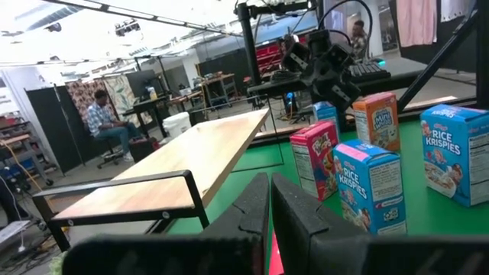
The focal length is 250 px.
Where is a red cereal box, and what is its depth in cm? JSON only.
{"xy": [315, 140], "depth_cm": 40.7}
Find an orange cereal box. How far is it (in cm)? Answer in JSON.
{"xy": [376, 108], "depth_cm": 50.4}
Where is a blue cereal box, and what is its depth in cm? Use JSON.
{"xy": [367, 164], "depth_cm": 27.0}
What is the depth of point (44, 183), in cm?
408.7
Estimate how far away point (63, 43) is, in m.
4.542
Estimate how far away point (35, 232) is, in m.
2.586
